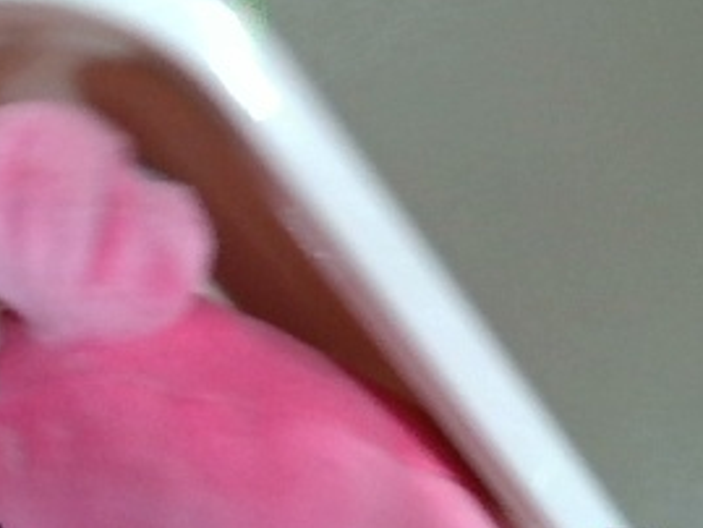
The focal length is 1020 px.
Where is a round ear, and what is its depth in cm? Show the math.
Position in the image: (64, 215)
Opposite edges: (3, 307), (130, 154)
Apparent span = √((130 - 3)² + (307 - 154)²) = 199 px
Actual span ≈ 4.3 cm
Distance from the camera = focal length × actual span / apparent span = 1020 × 4.3 / 199 = 22.0 cm
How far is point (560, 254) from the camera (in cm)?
35.9
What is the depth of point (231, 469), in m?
0.21
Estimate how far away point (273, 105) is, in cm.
23.7
